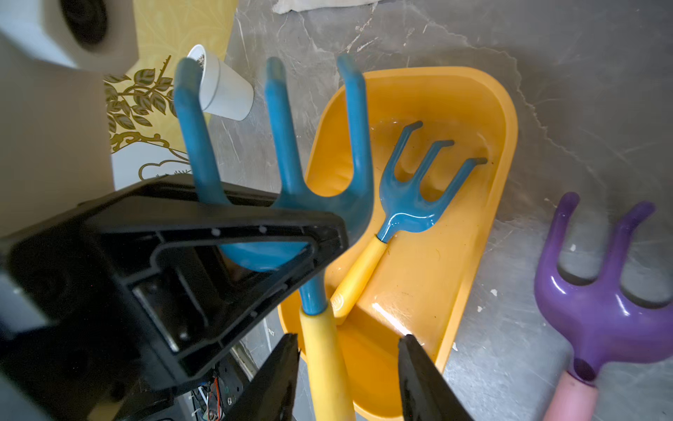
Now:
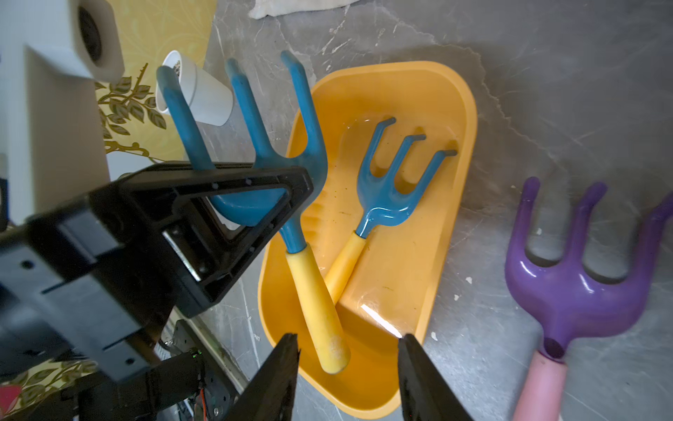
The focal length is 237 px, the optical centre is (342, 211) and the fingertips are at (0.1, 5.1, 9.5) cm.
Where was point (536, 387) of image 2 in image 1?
[564, 408]
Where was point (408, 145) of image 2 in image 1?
[436, 151]
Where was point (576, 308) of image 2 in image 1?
[610, 331]
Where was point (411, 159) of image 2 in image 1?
[438, 164]
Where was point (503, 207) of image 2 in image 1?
[535, 219]
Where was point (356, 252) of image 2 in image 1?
[376, 257]
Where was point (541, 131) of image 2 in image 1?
[580, 142]
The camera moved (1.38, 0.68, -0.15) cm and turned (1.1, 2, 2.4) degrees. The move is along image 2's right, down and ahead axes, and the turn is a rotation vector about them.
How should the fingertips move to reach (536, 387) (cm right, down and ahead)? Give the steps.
In image 1: (564, 408)
Lens distortion: small
Without the rotation = (564, 408) rotated by (-1.1, -2, -2.4) degrees = (560, 400)
Shift in x = 560 - 536 = 24 px
Pixels from centre = 560 - 342 = 218 px
Depth = (focal length · move right - pixels from centre · move ahead) / shift = (237 · 1.38 - 218 · (-0.15)) / 24 = (327.06 - (-32.7)) / 24 = 359.76 / 24 = 15.0 cm
Right of the camera ≈ 12.3 cm
Down from the camera ≈ 10.4 cm
Offset = (right, down, depth) - fingertips = (12.3, 10.4, 15.0) - (0.1, 5.1, 9.5) = (12.2, 5.3, 5.5) cm
Would the fingertips close on that exact spot? no
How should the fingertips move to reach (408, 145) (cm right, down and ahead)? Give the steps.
In image 1: (436, 151)
Lens distortion: small
Without the rotation = (436, 151) rotated by (-1.1, -2, -2.4) degrees = (424, 153)
Shift in x = 424 - 408 = 16 px
Pixels from centre = 424 - 342 = 82 px
Depth = (focal length · move right - pixels from centre · move ahead) / shift = (237 · 1.38 - 82 · (-0.15)) / 16 = (327.06 - (-12.3)) / 16 = 339.36 / 16 = 21.2 cm
Right of the camera ≈ 5.9 cm
Down from the camera ≈ -5.5 cm
Offset = (right, down, depth) - fingertips = (5.9, -5.5, 21.2) - (0.1, 5.1, 9.5) = (5.8, -10.6, 11.7) cm
Would the fingertips close on that exact spot? no
